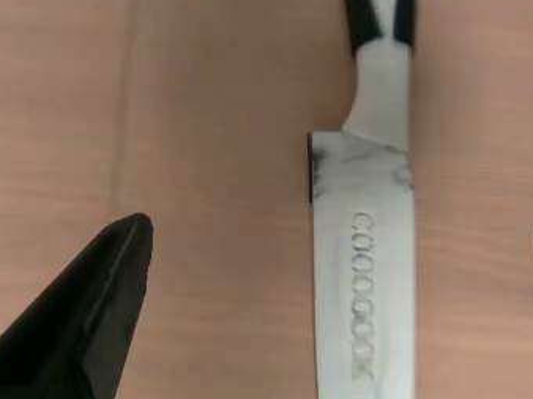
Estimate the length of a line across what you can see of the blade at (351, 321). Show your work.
Actual span ≈ 4.5 cm
Endpoints: (315, 322), (413, 320)
Span in the image = √((413 - 315)² + (322 - 320)²) = 98 px
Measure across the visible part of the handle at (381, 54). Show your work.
Actual span ≈ 2.7 cm
Endpoints: (354, 54), (411, 55)
Span in the image = √((411 - 354)² + (55 - 54)²) = 57 px
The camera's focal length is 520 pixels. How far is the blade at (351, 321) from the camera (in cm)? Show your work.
Depth = focal length × actual span / span in the image = 520 × 4.5 / 98 = 23.9 cm
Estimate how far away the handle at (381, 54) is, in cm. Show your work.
Depth = focal length × actual span / span in the image = 520 × 2.7 / 57 = 24.6 cm
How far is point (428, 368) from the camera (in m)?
0.241
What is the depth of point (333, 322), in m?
0.230
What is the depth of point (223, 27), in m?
0.254
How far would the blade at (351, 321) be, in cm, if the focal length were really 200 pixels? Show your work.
Depth = focal length × actual span / span in the image = 200 × 4.5 / 98 = 9.2 cm
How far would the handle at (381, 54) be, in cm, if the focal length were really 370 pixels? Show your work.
Depth = focal length × actual span / span in the image = 370 × 2.7 / 57 = 17.5 cm
